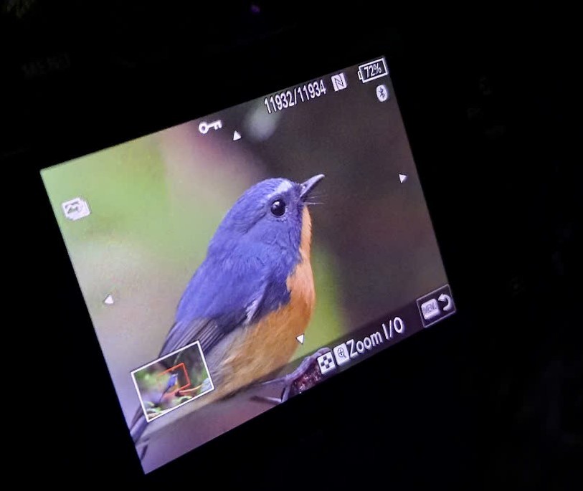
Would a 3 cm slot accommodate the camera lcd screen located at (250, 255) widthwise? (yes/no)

no

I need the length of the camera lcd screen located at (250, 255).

approximately 7.4 cm

